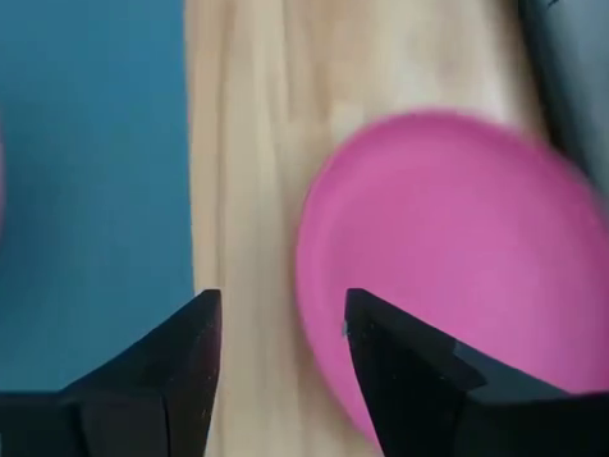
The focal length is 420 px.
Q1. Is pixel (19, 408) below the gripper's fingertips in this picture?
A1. Yes

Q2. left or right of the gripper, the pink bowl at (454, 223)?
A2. Right

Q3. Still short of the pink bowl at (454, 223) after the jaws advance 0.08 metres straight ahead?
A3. Yes

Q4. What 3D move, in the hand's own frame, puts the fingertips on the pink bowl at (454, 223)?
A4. 0.108 metres right / 0.022 metres down / 0.131 metres forward

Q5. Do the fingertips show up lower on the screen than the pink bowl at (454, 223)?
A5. Yes

